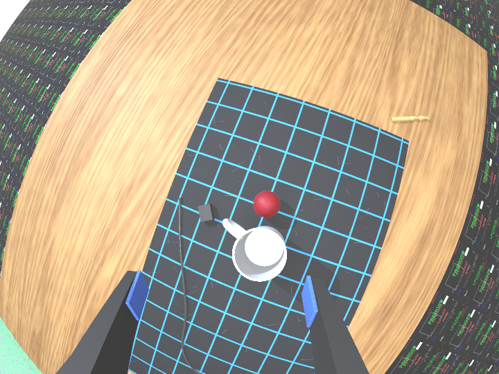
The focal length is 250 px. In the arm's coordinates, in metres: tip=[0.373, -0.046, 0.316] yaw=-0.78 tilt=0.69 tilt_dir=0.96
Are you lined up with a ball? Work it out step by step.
Ball: at (267, 203)
Spot straight below the gripper: (265, 237)
Gap right in the image ≈ 0.004 m
Gap up in the image ≈ 0.053 m
Image right, in the arm's axes = (cos(yaw), sin(yaw)) = (cos(-0.78), sin(-0.78)) = (0.711, -0.703)
Image up, in the arm's axes = (-sin(yaw), cos(yaw)) = (0.703, 0.711)
Move = gap right × image right + gap up × image up = 0.004 × (0.711, -0.703) + 0.053 × (0.703, 0.711) = (0.040, 0.035) m
Goal = tip + move = (0.373, -0.046) + (0.040, 0.035) = (0.413, -0.011) m
Length of the move = √(0.040² + 0.035²) = 0.053 m
Lined up (within 0.02 m)? 0.053 ≥ 0.02, so no
